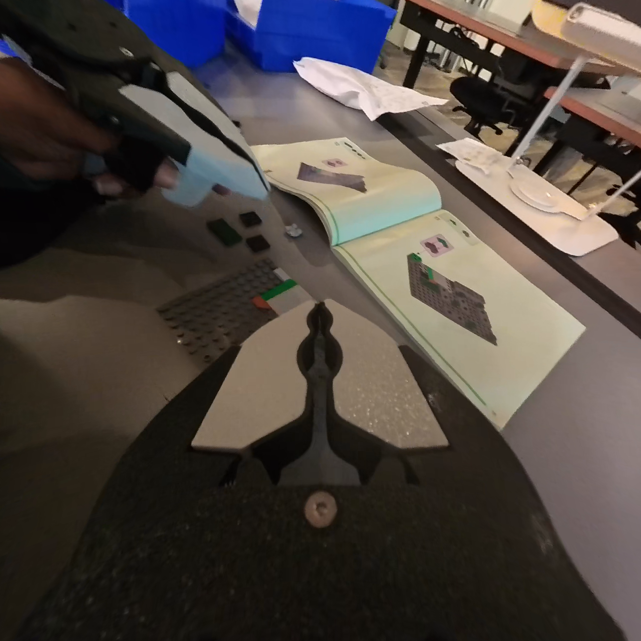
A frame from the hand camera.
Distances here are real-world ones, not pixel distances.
* **Euclidean distance the spot at pixel <10, 179> to the spot at pixel <172, 435>:** 234 millimeters
* **Euclidean distance the spot at pixel <87, 429> to the spot at pixel <461, 362>:** 247 millimeters
* **Euclidean distance the spot at pixel <426, 99> to the spot at pixel <523, 96>:** 1463 millimeters
